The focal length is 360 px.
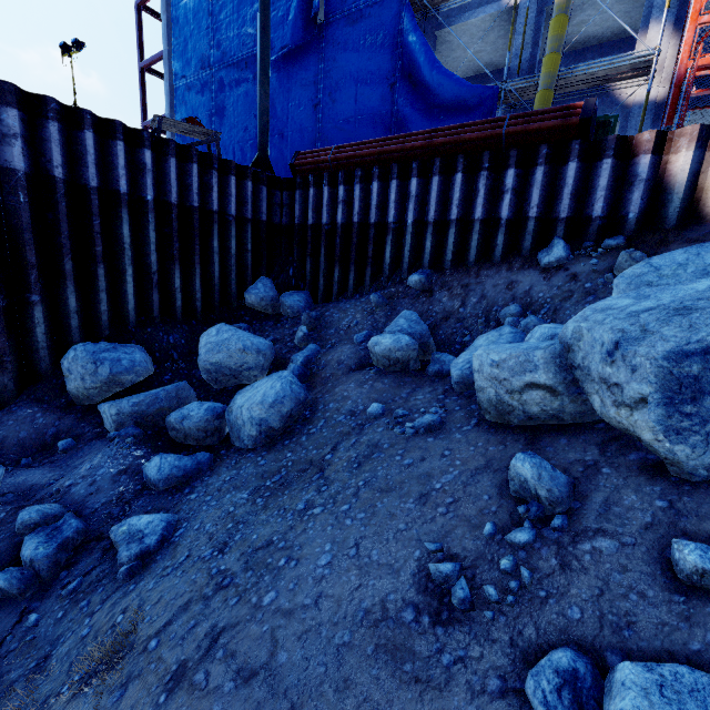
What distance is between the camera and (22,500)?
15.6ft

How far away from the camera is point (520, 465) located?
2238 mm

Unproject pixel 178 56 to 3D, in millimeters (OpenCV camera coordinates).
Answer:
(-10576, -17870, 21219)

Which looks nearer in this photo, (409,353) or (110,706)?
(110,706)

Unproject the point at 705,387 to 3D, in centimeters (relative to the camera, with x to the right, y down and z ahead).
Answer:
(188, 18, 191)

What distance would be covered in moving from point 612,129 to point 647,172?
169 inches

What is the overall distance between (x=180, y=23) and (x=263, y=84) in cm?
1785

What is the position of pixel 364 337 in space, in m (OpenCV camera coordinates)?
(0.18, -0.33, 6.75)

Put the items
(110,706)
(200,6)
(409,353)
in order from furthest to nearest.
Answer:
(200,6) > (409,353) > (110,706)

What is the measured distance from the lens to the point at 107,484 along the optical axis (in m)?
4.64

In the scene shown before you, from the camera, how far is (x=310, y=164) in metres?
9.50

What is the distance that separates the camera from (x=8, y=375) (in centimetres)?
600

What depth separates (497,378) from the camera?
123 inches

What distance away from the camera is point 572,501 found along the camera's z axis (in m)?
2.17

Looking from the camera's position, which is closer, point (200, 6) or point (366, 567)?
point (366, 567)

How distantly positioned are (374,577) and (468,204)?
7.14 meters

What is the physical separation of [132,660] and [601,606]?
3.00m

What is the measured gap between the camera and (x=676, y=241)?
17.3ft

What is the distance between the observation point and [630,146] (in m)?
5.76

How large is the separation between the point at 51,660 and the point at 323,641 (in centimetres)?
269

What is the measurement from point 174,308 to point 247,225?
2.92 meters

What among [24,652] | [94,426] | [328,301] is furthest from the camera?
[328,301]
